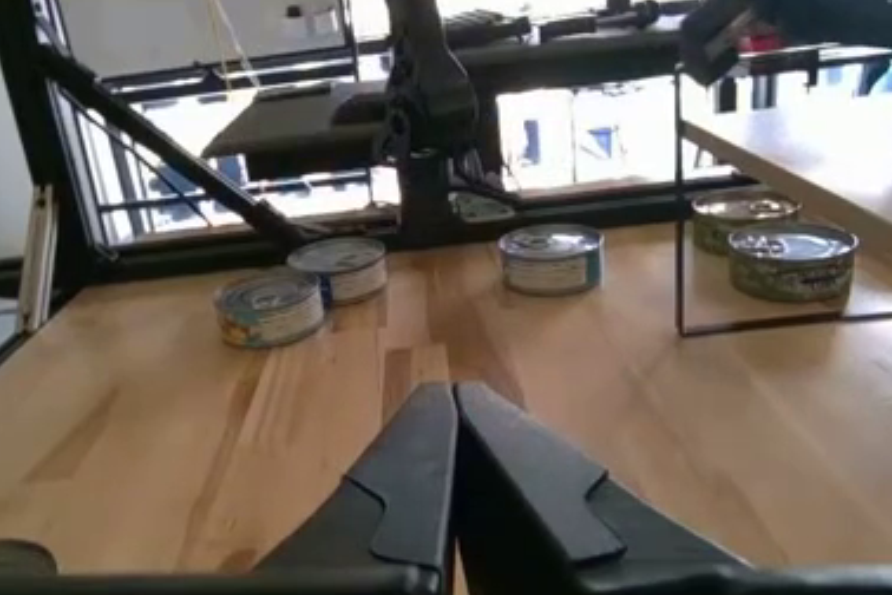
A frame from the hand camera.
- In the real world, how wide is the silver-lidded tin at x=548, y=253? Reply in plain English.
- 80 mm, roughly.
- What depth does the camera see the gold-lidded tin at x=732, y=208 at? Reply in plain English.
- 654 mm, roughly.
- So how far is the gold-lidded tin at x=732, y=208 from the silver-lidded tin at x=548, y=253? Reply in plain English.
- Roughly 178 mm.
